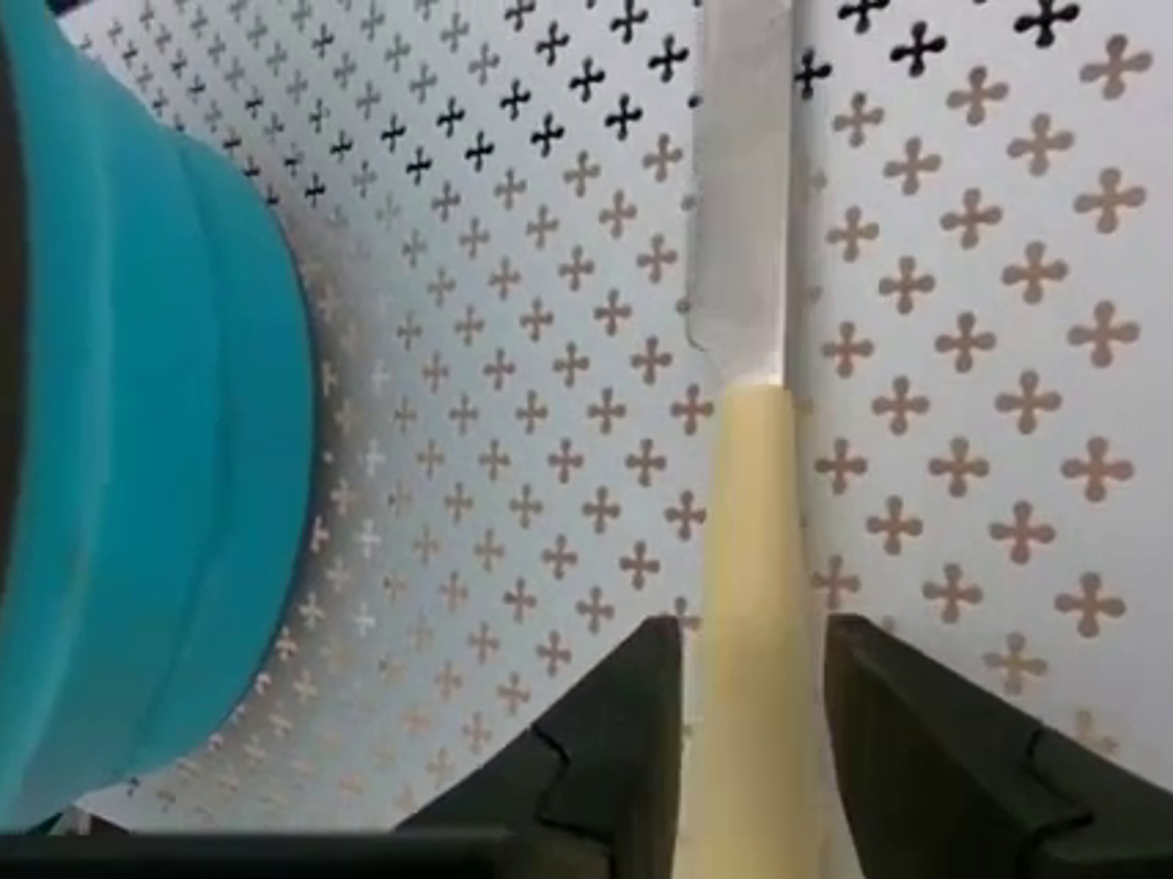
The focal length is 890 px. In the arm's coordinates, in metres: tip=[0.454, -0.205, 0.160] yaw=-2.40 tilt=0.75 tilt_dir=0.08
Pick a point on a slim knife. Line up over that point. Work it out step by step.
Slim knife: at (743, 193)
Going straight down, the gripper lands at: (772, 647)
Offset right in the image ≈ -0.008 m
Offset up in the image ≈ 0.064 m
Image right, in the arm's axes = (cos(yaw), sin(yaw)) = (cos(-2.40), sin(-2.40)) = (-0.737, -0.675)
Image up, in the arm's axes = (-sin(yaw), cos(yaw)) = (0.675, -0.737)
Move = offset right * image right + offset up * image up = -0.008 * (-0.737, -0.675) + 0.064 * (0.675, -0.737) = (0.049, -0.042) m
New position = tip + move = (0.454, -0.205) + (0.049, -0.042) = (0.503, -0.247) m
Distance to move = sqrt(0.049^2 + (-0.042)^2) = 0.065 m
Already lined up (within 0.02 m)? 0.065 >= 0.02, so no
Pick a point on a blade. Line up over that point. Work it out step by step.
Blade: at (743, 251)
Going straight down, the gripper lands at: (772, 647)
Offset right in the image ≈ -0.007 m
Offset up in the image ≈ 0.056 m
Image right, in the arm's axes = (cos(yaw), sin(yaw)) = (cos(-2.40), sin(-2.40)) = (-0.737, -0.675)
Image up, in the arm's axes = (-sin(yaw), cos(yaw)) = (0.675, -0.737)
Move = offset right * image right + offset up * image up = -0.007 * (-0.737, -0.675) + 0.056 * (0.675, -0.737) = (0.043, -0.037) m
New position = tip + move = (0.454, -0.205) + (0.043, -0.037) = (0.497, -0.242) m
Distance to move = sqrt(0.043^2 + (-0.037)^2) = 0.057 m
Already lined up (within 0.02 m)? 0.057 >= 0.02, so no
